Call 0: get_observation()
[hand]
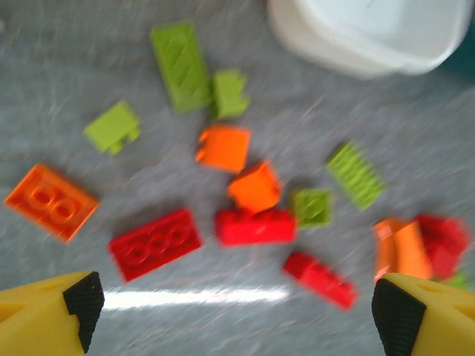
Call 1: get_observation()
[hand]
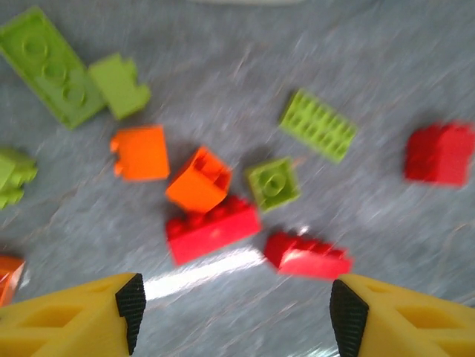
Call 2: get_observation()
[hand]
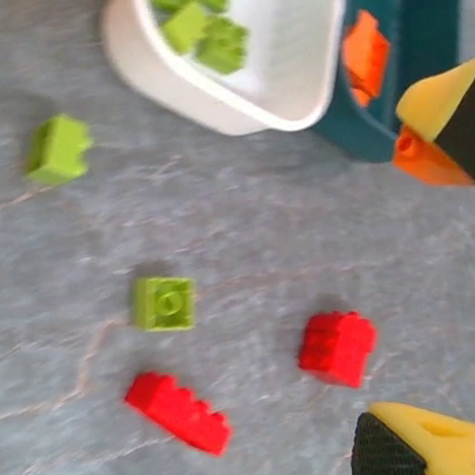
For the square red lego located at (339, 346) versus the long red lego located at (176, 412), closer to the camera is the long red lego.
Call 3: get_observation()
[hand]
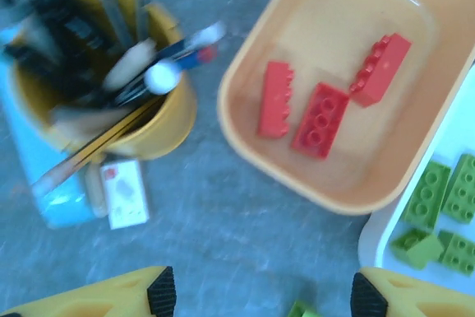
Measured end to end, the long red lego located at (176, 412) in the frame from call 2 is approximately 7.0 centimetres.
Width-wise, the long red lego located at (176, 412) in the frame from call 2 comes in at 2.8 centimetres.
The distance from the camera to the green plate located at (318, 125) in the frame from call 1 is 23.1 centimetres.
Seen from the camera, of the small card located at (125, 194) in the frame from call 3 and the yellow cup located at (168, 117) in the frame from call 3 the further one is the small card.
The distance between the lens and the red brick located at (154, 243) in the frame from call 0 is 22.2 centimetres.
